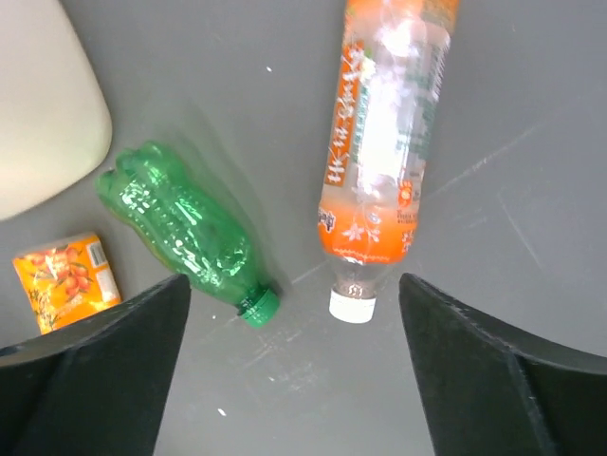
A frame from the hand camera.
What's the depth to the green bottle located at (185,233) in centimeters? Number only. Answer: 25.8
What distance separates the point at (546,113) from the camera in centimeters? Number only. Answer: 23.9
Need depth of the point at (82,406) from the camera. [centimeters] Number only. Answer: 7.5
